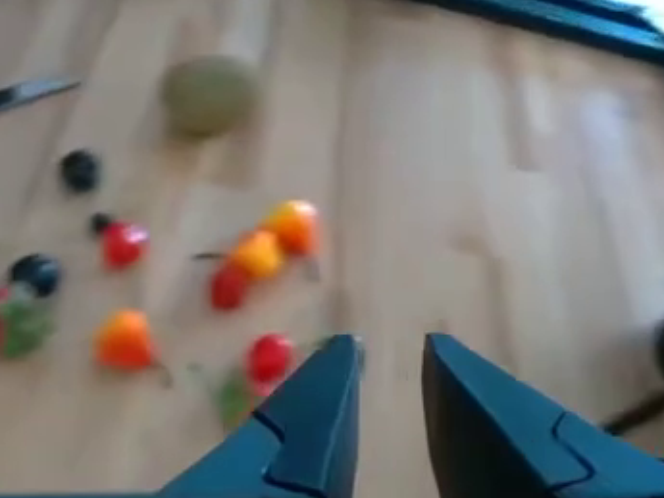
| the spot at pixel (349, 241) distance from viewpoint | 416 millimetres |
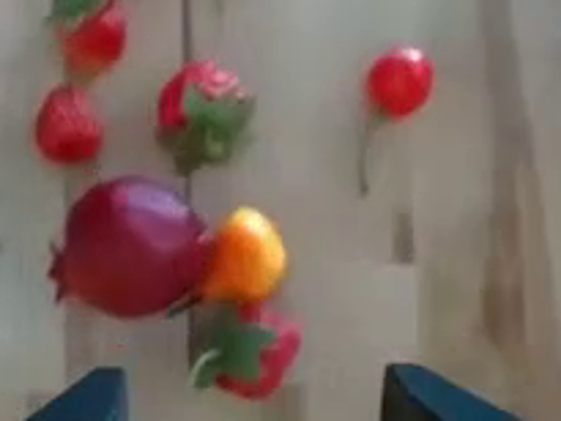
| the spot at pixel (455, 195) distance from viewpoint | 352 millimetres |
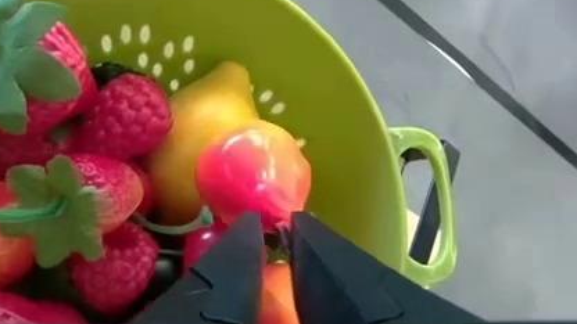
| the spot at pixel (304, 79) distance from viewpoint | 155 millimetres |
